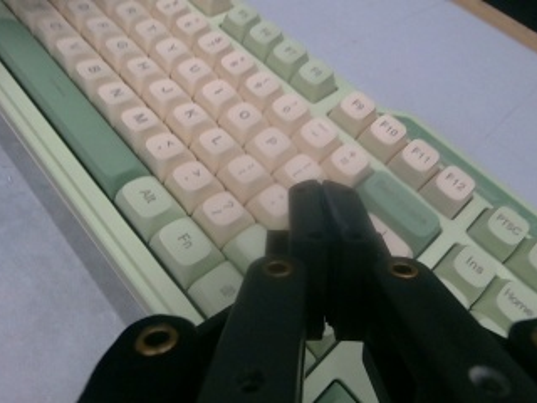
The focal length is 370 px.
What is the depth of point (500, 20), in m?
0.373
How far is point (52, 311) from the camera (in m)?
0.133
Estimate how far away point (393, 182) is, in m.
0.153
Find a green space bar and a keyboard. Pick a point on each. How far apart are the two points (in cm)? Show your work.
Green space bar: pixel (113, 165), depth ≈ 14.0 cm
Keyboard: pixel (178, 111), depth ≈ 16.0 cm
Gap in the image plane ≈ 3.2 cm
Depth gap = 16.0 - 14.0 = 2.0 cm
Distance = √(gap in the image plane² + depth gap²) = √(3.2² + 2.0²) = 3.8 cm
